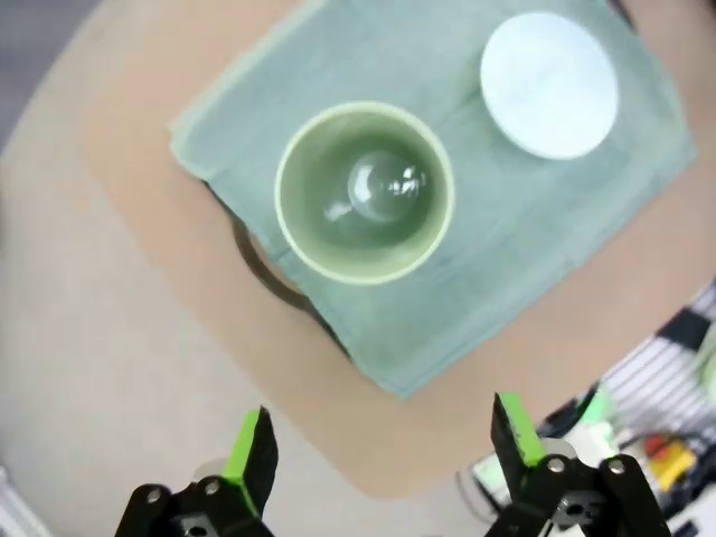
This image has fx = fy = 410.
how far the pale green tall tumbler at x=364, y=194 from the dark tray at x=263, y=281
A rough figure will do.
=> About 12 cm
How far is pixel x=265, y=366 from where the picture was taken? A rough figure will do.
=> About 41 cm
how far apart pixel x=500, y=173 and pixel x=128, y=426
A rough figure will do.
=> About 146 cm
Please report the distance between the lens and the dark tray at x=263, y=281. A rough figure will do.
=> About 35 cm
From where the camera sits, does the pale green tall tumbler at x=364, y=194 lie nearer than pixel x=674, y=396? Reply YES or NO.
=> YES
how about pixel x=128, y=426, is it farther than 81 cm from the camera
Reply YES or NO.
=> YES
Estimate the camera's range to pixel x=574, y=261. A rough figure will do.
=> About 34 cm
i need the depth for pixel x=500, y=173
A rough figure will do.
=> About 33 cm
